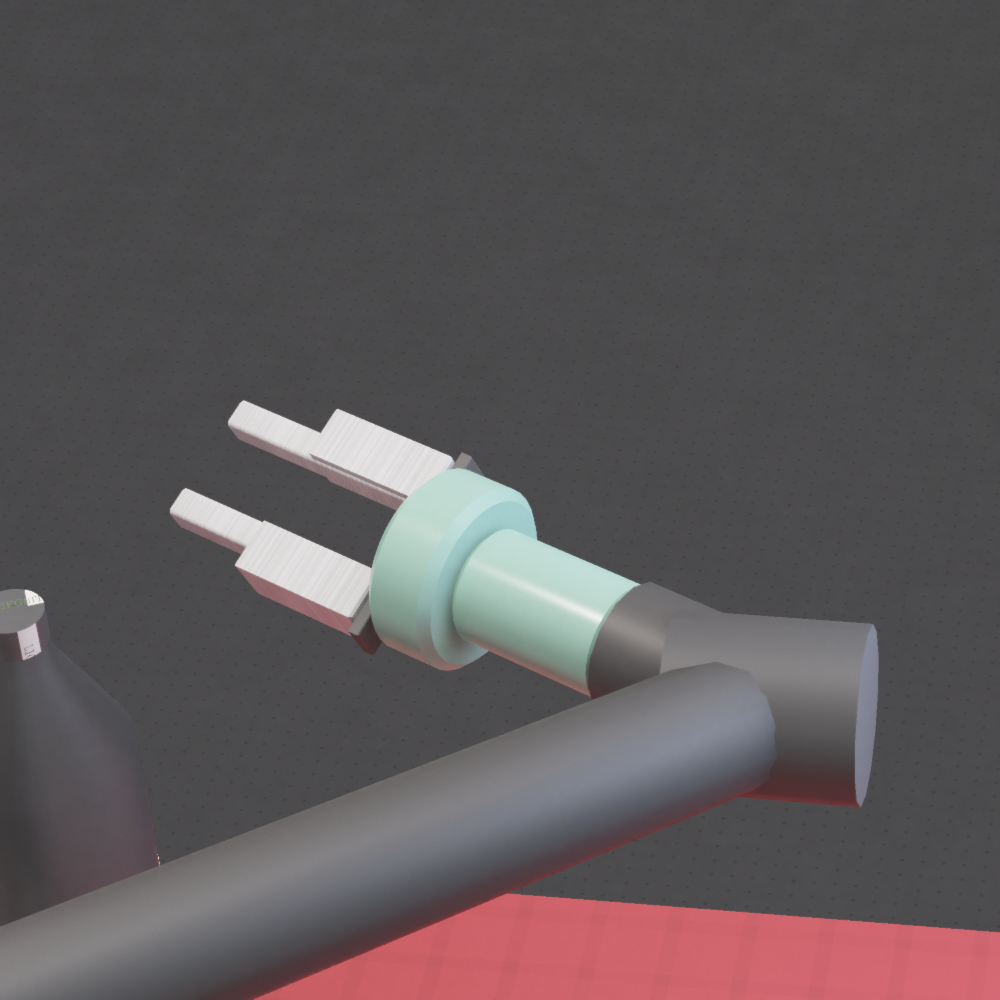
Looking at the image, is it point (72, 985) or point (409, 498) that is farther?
point (409, 498)

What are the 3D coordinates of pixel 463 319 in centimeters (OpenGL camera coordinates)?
(-3.6, 18.0, -382.2)

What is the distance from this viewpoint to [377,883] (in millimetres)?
1387

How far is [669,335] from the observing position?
3.774m

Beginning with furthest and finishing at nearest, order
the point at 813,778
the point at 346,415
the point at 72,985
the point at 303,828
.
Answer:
the point at 346,415 > the point at 813,778 > the point at 303,828 > the point at 72,985

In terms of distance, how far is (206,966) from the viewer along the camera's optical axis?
133.8cm

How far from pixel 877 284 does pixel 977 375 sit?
18.2cm

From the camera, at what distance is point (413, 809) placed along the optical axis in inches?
55.45

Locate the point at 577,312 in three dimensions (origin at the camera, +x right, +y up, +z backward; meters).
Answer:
(0.077, 0.186, -3.817)

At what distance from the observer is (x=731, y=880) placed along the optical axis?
10.374 feet

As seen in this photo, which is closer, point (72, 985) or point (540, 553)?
point (72, 985)

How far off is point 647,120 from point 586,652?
2.564 metres

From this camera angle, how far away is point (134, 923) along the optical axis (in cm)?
132.8

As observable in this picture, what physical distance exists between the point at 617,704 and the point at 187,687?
6.397ft

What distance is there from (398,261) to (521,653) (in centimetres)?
234.4

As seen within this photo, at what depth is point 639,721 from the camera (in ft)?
4.855

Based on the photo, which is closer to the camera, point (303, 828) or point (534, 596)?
point (303, 828)

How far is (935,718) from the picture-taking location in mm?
3300

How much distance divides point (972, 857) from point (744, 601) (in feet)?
1.269

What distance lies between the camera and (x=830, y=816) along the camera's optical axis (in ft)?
10.543

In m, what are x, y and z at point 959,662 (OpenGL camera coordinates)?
(0.401, -0.142, -3.356)

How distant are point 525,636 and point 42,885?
263 millimetres

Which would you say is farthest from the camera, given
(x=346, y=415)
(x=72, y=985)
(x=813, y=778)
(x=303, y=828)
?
(x=346, y=415)
